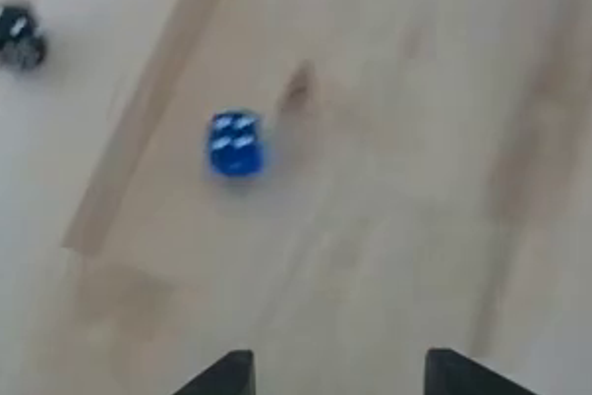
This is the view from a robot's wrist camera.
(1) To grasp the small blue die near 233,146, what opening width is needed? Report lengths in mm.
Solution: 15mm.
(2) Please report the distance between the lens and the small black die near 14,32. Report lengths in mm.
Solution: 187mm.
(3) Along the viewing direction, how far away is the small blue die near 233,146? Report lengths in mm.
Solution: 174mm.
